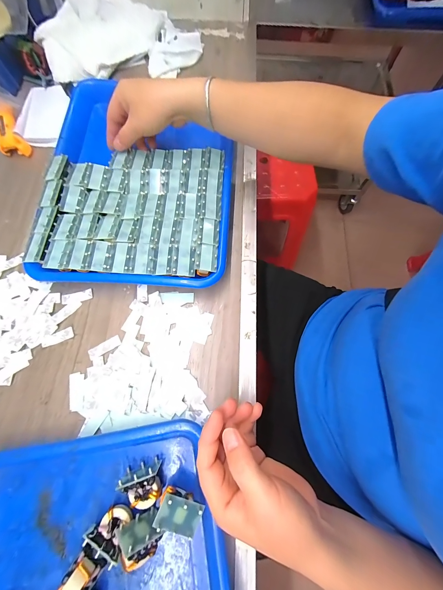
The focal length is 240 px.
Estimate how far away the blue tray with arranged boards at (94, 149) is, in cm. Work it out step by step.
Opposite edges: (23, 263), (226, 263)
Real size ≈ 28.4 cm
Size in pixels = 226 − 23 = 203 px
Distance from the camera = focal length × real size ÷ size in pixels = 240 × 28.4 ÷ 203 = 33.6 cm
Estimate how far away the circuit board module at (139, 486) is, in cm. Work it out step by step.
Opposite edges: (142, 460), (142, 510)
Real size ≈ 4.9 cm
Size in pixels = 510 − 460 = 50 px
Distance from the camera = focal length × real size ÷ size in pixels = 240 × 4.9 ÷ 50 = 23.5 cm
